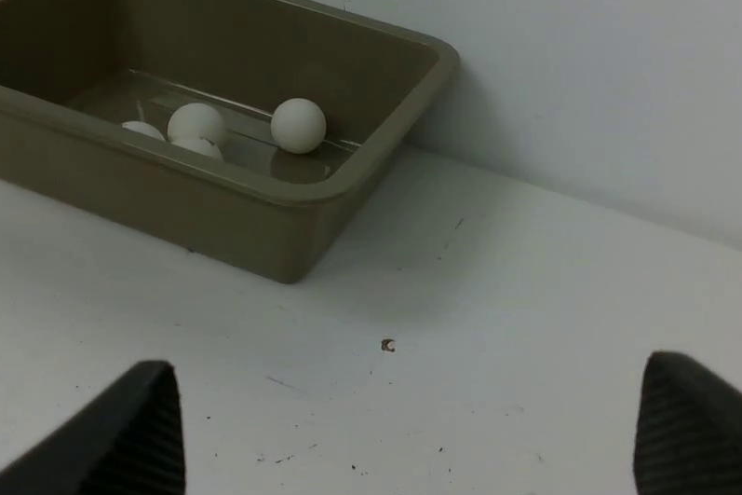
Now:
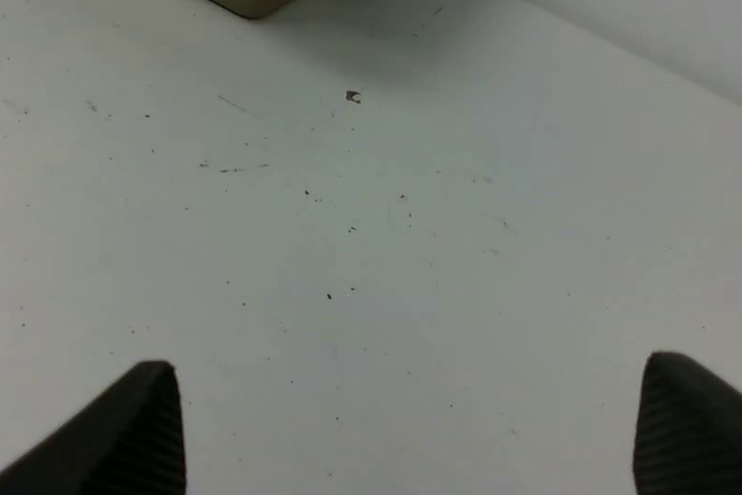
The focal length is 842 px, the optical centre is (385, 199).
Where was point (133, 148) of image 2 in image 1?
[200, 456]
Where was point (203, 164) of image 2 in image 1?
[260, 458]
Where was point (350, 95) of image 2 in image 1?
[385, 344]
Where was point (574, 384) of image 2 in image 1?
out of view
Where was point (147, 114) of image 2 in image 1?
[209, 414]
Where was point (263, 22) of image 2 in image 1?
[300, 284]
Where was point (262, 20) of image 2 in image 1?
[298, 282]
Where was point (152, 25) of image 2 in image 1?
[205, 315]
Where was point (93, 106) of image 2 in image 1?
hidden
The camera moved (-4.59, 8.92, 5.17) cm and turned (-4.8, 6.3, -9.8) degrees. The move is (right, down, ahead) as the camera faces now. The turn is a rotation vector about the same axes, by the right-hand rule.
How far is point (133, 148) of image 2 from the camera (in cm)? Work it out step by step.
In image 1: (200, 456)
Lens distortion: small
Without the rotation = (200, 456) rotated by (4.8, -6.3, 9.8) degrees = (69, 345)
Disparity in y = 345 - 148 = 197 px
Pixels from centre = 345 - 199 = 146 px
Depth = (focal length · move down - pixels from centre · move ahead) / disparity = (842 · 8.92 - 146 · 5.17) / 197 = (7510.64 - 754.82) / 197 = 6755.82 / 197 = 34.3 cm
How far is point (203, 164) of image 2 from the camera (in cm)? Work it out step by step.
In image 1: (260, 458)
Lens distortion: small
Without the rotation = (260, 458) rotated by (4.8, -6.3, 9.8) degrees = (131, 355)
Disparity in y = 355 - 164 = 191 px
Pixels from centre = 355 - 199 = 156 px
Depth = (focal length · move down - pixels from centre · move ahead) / disparity = (842 · 8.92 - 156 · 5.17) / 191 = (7510.64 - 806.52) / 191 = 6704.12 / 191 = 35.1 cm
